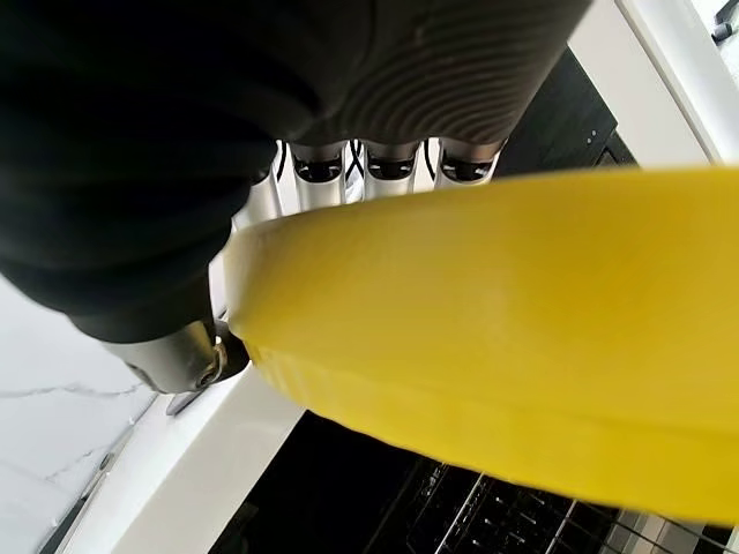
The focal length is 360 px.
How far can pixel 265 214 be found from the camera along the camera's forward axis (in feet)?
0.37

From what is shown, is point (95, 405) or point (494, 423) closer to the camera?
point (494, 423)

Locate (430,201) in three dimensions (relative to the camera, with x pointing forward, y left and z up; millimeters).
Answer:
(63, -13, 16)

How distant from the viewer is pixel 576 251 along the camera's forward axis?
0.05 meters

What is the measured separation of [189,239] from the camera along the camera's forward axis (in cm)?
6.2

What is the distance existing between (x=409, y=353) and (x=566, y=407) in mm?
25

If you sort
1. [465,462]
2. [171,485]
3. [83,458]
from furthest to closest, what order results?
1. [83,458]
2. [171,485]
3. [465,462]

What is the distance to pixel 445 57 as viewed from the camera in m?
0.05

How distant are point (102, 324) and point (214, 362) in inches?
1.29

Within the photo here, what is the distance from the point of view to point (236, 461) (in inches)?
7.51

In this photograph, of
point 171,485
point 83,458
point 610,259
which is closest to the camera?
point 610,259

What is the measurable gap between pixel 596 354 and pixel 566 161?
12.96 inches

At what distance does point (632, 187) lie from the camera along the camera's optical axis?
0.164 feet

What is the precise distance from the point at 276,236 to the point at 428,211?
0.04 metres

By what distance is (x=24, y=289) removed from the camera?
6.1cm

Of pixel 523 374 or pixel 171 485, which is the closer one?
pixel 523 374

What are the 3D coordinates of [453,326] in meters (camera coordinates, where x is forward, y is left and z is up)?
(0.062, -0.017, -0.005)

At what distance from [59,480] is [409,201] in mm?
810

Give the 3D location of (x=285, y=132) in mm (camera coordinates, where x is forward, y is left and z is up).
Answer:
(61, 11, 27)

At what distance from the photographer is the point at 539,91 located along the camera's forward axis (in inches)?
11.24

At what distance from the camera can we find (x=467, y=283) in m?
0.06

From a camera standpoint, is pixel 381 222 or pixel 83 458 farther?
pixel 83 458

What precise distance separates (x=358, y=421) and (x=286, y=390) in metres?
0.02
